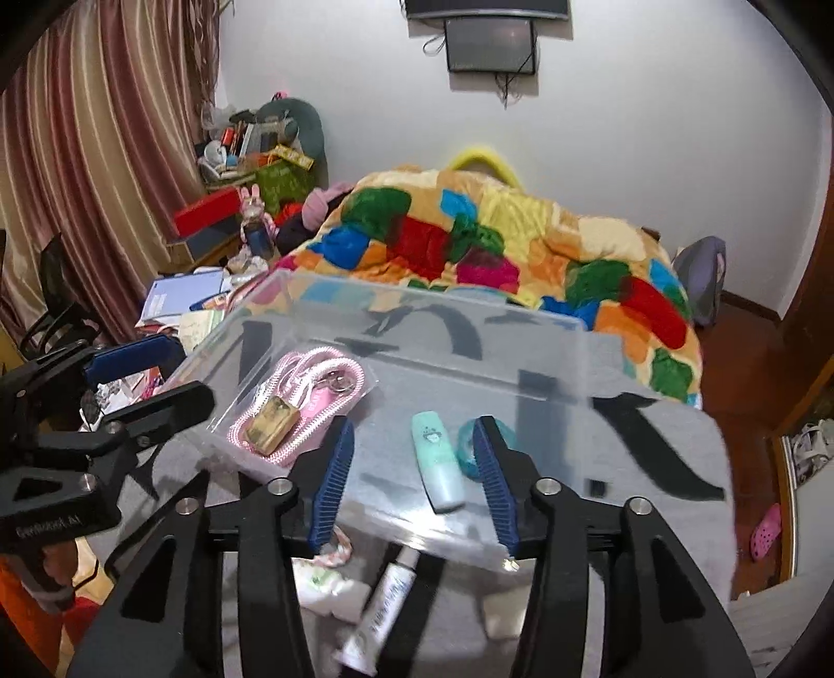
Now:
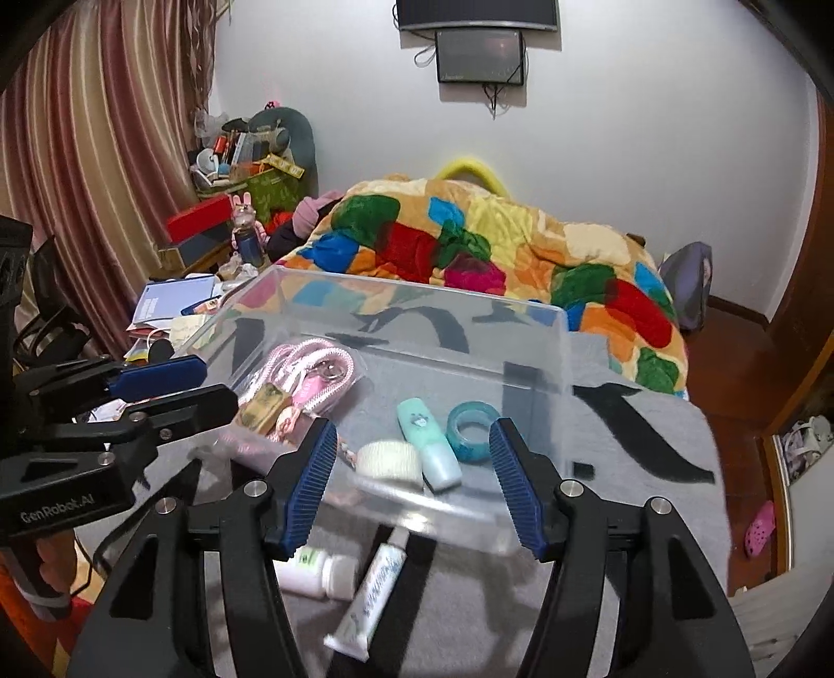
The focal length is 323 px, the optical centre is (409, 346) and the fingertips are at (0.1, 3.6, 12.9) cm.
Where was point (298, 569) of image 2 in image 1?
[309, 589]
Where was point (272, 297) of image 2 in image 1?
[280, 295]
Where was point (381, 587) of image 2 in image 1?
[390, 606]
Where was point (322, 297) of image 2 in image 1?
[332, 294]
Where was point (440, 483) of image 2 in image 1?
[450, 501]
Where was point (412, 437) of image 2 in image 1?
[422, 454]
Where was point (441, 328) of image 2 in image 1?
[454, 331]
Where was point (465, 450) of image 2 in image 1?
[473, 467]
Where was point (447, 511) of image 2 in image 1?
[456, 530]
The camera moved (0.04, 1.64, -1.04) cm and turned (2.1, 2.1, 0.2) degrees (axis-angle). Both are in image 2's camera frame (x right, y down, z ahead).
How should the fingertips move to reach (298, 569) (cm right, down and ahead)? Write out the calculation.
In image 1: (309, 589)
Lens distortion: too large to triangulate
Depth ≈ 13.0 cm
Right of the camera ≈ -5.7 cm
Down from the camera ≈ 11.5 cm
From the fingertips = (right, down, depth) − fingertips = (-5.7, 11.5, 13.0) − (0.1, 3.6, 12.9) = (-5.8, 7.9, 0.1) cm
Is that point where the fingertips would close? no
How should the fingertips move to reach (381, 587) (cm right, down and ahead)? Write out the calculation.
In image 1: (390, 606)
Lens distortion: too large to triangulate
Depth ≈ 13.6 cm
Right of the camera ≈ -1.4 cm
Down from the camera ≈ 12.8 cm
From the fingertips = (right, down, depth) − fingertips = (-1.4, 12.8, 13.6) − (0.1, 3.6, 12.9) = (-1.5, 9.2, 0.7) cm
Is that point where the fingertips would close? no
